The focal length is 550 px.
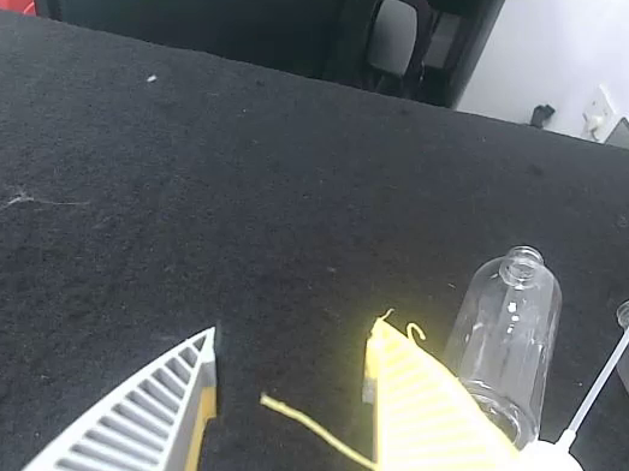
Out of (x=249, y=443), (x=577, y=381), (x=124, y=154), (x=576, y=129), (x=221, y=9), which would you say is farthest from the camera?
(x=576, y=129)

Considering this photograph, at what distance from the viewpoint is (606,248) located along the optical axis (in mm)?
350

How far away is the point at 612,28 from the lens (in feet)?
4.66

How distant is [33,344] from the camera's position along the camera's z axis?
218 mm

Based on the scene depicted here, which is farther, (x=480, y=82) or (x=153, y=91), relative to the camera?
(x=480, y=82)

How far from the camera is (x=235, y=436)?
8.21 inches

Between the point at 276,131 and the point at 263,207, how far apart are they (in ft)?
0.26

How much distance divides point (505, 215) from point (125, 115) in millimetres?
248

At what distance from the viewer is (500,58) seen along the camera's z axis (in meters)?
1.63

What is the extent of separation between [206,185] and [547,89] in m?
1.52

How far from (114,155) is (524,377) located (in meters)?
0.24

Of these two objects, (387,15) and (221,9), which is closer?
(221,9)

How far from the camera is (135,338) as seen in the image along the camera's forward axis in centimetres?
23.0

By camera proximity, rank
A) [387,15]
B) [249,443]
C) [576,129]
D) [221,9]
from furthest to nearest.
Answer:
[576,129], [387,15], [221,9], [249,443]

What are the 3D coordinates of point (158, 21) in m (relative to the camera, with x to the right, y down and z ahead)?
(-0.195, -0.267, 0.679)

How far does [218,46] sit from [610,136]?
3.671 ft

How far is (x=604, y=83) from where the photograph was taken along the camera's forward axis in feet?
4.84

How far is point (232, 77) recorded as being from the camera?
40.9cm

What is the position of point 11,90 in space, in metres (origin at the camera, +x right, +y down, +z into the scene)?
(-0.192, -0.092, 0.340)

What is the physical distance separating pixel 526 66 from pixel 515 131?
51.64 inches

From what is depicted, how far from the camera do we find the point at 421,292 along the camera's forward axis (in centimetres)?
28.6

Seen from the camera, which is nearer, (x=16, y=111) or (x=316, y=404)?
(x=316, y=404)

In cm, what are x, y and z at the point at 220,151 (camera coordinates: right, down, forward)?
(-5.8, -5.2, 33.8)
